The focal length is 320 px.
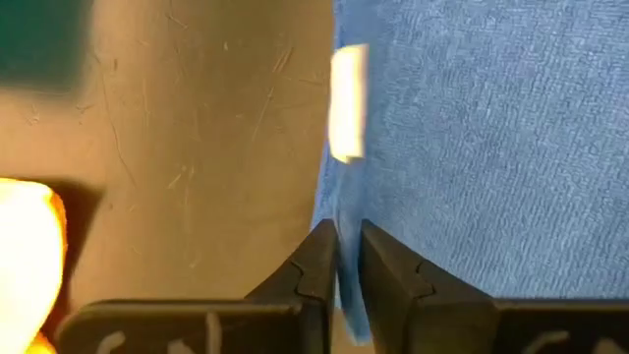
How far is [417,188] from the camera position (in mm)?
122

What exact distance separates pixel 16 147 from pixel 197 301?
244mm

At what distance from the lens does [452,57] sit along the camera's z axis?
0.114 m

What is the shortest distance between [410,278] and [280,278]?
0.088ft

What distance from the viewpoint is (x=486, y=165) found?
0.114 m

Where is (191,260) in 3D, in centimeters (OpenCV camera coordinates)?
(-6.6, 4.1, 16.5)

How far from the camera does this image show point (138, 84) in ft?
0.551

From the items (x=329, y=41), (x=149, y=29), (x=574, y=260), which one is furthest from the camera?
(x=149, y=29)

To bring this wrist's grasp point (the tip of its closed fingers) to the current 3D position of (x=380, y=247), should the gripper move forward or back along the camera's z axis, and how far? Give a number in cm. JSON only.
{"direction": "back", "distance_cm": 2.7}

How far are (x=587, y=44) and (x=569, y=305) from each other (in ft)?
0.355

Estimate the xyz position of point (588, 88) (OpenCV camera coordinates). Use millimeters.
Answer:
(89, -30, 103)

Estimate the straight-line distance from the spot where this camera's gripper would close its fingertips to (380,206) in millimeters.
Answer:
24

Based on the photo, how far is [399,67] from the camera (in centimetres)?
12.0

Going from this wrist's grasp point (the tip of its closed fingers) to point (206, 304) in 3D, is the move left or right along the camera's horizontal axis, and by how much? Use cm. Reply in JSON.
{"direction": "left", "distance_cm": 2.2}

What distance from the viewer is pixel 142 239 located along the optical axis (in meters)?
0.174

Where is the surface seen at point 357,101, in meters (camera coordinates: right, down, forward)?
(0.016, -0.031, 0.125)

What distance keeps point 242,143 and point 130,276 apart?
0.105m

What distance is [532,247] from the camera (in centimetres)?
11.2

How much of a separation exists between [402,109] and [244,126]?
7.3cm

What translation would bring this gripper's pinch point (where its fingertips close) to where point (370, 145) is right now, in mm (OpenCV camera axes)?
(11, -33, 16)

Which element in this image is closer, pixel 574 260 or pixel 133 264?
pixel 574 260

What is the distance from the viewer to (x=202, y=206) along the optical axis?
0.160 m

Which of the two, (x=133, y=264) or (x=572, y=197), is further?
(x=133, y=264)

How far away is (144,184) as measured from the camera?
0.560 feet

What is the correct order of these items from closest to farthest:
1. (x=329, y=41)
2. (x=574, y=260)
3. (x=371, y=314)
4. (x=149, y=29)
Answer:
(x=371, y=314) → (x=574, y=260) → (x=329, y=41) → (x=149, y=29)

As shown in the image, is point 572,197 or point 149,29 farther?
point 149,29

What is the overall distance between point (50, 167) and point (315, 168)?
171 millimetres
